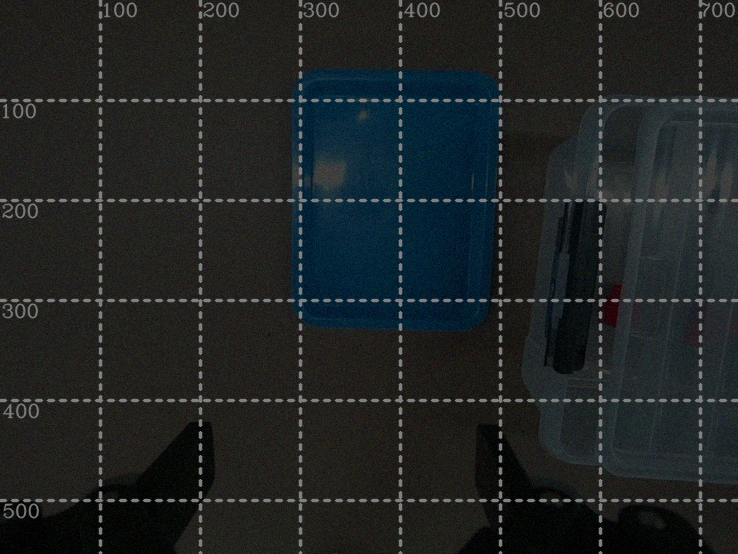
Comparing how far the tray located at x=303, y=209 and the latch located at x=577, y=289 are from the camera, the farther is the tray.
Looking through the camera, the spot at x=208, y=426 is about 15.0 centimeters away.
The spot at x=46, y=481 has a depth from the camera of 67.4 centimeters.
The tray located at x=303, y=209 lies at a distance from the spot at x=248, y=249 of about 10.2 centimeters.
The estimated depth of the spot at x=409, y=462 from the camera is 66.1 centimeters.
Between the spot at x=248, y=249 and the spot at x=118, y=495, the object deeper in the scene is the spot at x=248, y=249.
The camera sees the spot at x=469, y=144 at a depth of 59.3 centimeters.
